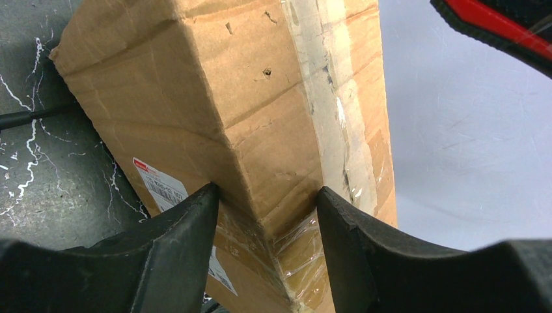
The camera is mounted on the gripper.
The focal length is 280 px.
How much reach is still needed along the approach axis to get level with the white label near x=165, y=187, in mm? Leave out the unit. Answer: 22
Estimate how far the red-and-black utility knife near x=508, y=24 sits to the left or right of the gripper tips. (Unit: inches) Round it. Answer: right by 3
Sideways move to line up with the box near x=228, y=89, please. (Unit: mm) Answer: left by 12
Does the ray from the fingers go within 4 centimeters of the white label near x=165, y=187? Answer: No.
